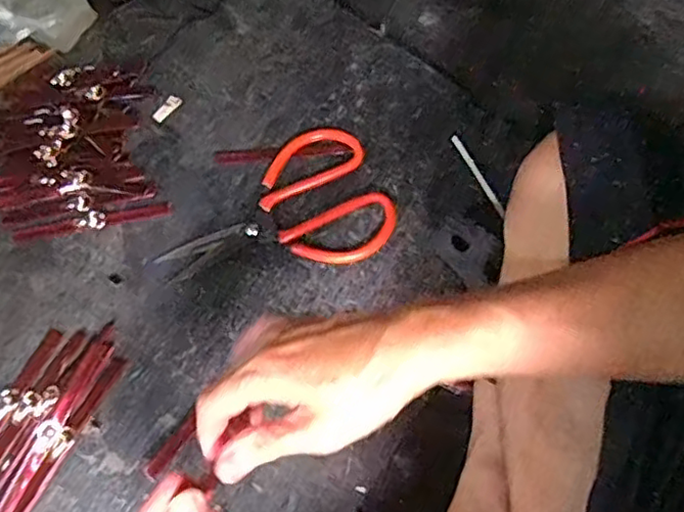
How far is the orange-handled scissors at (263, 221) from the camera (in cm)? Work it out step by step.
Edges: (171, 280), (344, 130)
Real size parallel to the image plane ~ 21.4 cm
Size in the image = sqrt((344 - 171)**2 + (280 - 130)**2) = 229 px
Focal length ~ 640 px
Distance from the camera = focal length * real size / size in the image = 640 * 21.4 / 229 = 59.8 cm
